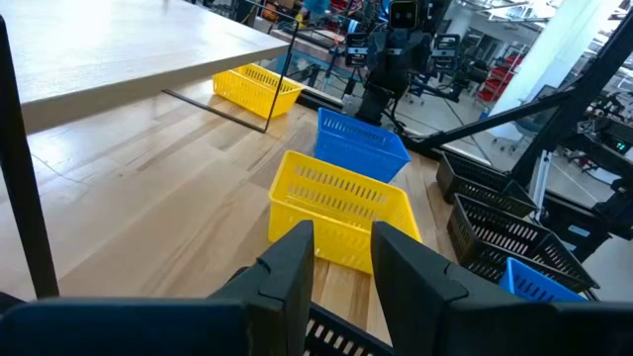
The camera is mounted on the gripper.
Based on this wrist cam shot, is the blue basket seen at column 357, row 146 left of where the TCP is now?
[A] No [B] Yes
[A]
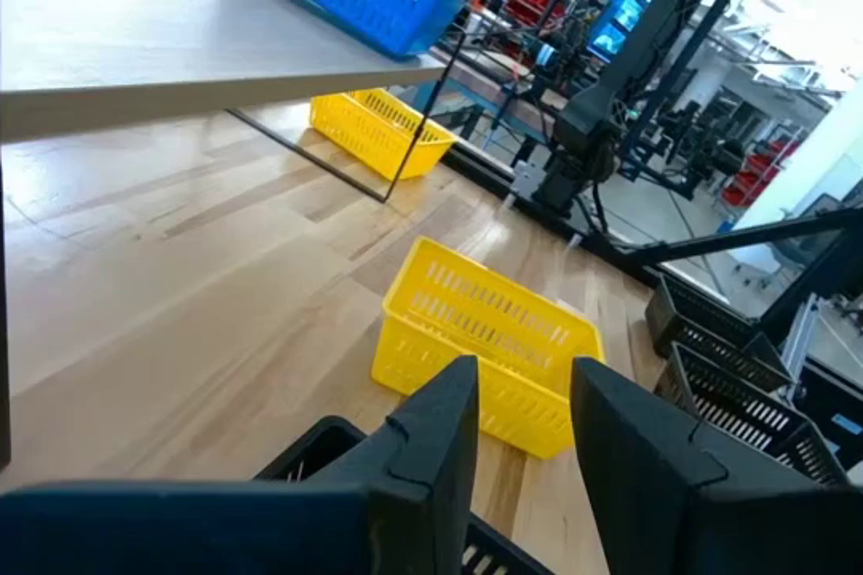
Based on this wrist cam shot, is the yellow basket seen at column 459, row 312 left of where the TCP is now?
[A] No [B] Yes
[B]
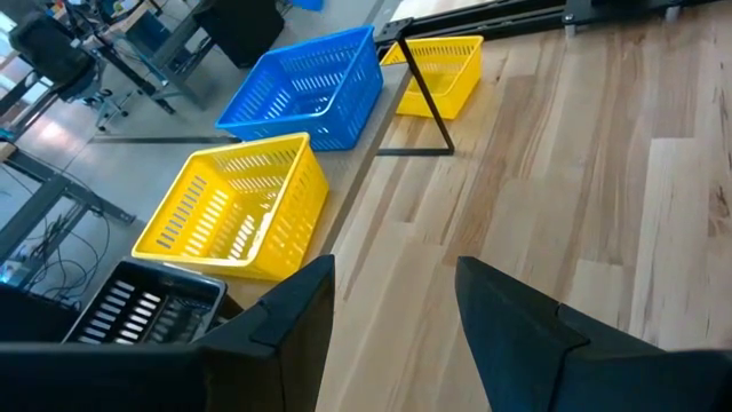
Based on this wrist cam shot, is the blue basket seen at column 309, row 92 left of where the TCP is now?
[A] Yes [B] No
[A]
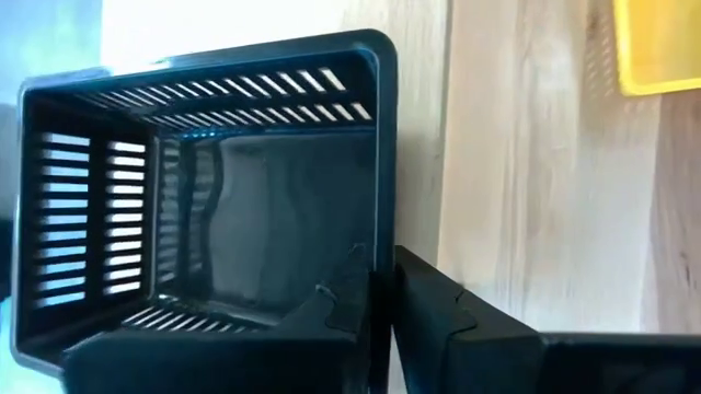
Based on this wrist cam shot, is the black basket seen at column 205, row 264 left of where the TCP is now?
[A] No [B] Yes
[B]
